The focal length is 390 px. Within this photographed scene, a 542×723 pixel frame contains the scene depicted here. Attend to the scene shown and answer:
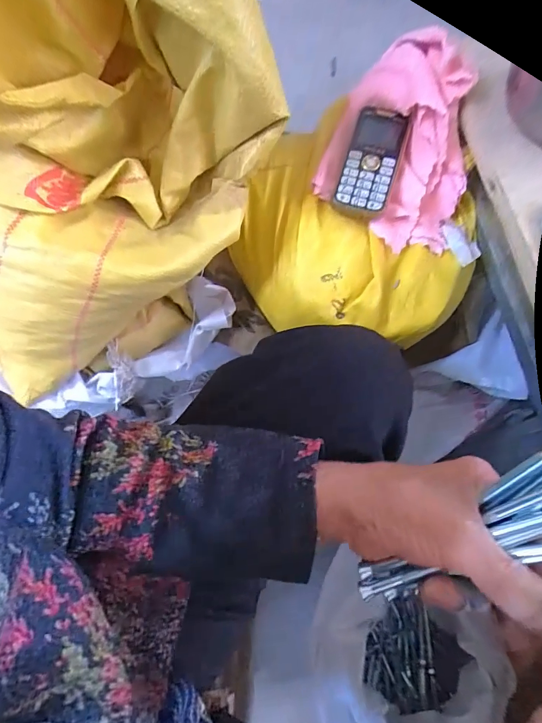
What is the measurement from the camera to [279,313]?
0.446 meters

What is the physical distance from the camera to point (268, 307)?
17.98 inches

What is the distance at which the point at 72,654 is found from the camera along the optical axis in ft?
0.612

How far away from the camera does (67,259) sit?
12.79 inches

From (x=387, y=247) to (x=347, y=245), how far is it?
0.147ft

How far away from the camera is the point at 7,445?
0.745ft

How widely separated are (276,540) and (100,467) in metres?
0.124

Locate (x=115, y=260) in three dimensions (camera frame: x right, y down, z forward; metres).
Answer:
(-0.139, -0.090, 0.344)

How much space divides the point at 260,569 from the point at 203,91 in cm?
37.3

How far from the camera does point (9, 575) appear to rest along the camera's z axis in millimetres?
163

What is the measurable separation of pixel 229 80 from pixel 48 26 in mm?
133

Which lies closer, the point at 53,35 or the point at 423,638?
the point at 53,35

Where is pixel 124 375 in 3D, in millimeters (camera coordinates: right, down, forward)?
(-176, 17, 465)

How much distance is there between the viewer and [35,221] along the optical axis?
1.067ft

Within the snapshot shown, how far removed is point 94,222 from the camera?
363 millimetres

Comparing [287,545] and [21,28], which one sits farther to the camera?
[21,28]

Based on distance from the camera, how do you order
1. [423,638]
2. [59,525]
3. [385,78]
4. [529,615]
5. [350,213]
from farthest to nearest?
1. [423,638]
2. [385,78]
3. [350,213]
4. [59,525]
5. [529,615]

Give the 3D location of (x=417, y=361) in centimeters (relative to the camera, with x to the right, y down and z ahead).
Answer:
(20.8, 0.0, 54.7)

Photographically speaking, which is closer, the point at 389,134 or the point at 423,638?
the point at 389,134

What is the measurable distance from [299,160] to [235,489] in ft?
1.281

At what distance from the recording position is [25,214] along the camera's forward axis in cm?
32.3

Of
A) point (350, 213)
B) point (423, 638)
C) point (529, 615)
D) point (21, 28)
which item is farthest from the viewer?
point (423, 638)

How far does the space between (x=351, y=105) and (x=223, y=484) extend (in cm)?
46.7
